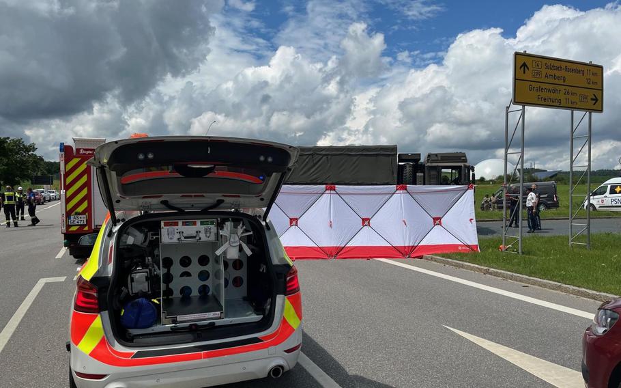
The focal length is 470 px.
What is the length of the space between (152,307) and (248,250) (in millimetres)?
896

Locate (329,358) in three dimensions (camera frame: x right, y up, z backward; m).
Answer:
(0.18, -1.59, -4.55)

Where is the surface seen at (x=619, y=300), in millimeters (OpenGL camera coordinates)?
(2201, -756, -3352)

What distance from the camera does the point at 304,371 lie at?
4.20 metres

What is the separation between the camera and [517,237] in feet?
40.1

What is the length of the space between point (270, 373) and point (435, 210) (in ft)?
32.2

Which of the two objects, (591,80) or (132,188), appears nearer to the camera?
(132,188)

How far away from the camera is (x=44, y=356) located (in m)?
4.67

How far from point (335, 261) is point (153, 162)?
8.45 m

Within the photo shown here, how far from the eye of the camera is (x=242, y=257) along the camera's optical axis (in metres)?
4.44

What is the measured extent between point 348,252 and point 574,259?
5.04 metres

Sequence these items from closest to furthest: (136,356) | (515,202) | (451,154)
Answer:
1. (136,356)
2. (451,154)
3. (515,202)

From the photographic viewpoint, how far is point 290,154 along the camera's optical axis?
3588mm

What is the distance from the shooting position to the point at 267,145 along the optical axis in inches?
136

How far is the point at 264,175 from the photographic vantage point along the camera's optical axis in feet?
13.0

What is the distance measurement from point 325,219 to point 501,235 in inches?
303

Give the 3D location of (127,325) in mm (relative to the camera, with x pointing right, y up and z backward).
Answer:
(-1356, -976, -3492)

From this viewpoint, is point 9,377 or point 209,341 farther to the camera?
point 9,377

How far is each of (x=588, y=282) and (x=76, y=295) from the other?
25.3ft

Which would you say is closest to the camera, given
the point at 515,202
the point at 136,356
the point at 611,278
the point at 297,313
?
the point at 136,356

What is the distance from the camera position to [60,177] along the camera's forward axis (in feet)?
35.3

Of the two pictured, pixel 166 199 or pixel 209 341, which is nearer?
pixel 209 341

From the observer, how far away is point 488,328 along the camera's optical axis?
559 centimetres
